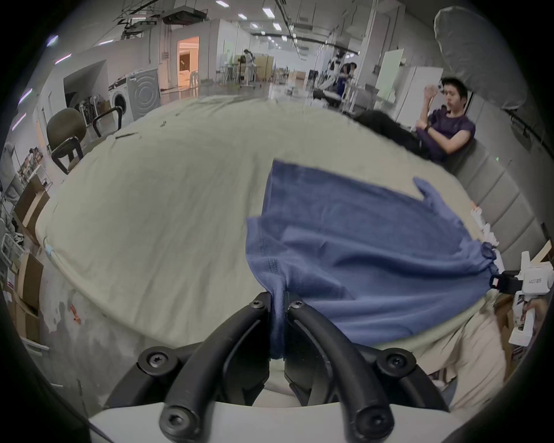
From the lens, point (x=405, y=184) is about 14.8 in away.
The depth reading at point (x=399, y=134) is 25.1 in.
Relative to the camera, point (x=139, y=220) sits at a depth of 7.6 in.
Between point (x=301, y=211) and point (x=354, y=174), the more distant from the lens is point (x=354, y=174).
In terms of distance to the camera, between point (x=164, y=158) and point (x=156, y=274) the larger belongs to point (x=164, y=158).
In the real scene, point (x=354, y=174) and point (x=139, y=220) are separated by 16.9 in, point to point.
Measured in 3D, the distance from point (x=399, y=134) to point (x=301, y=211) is 34.1 in.
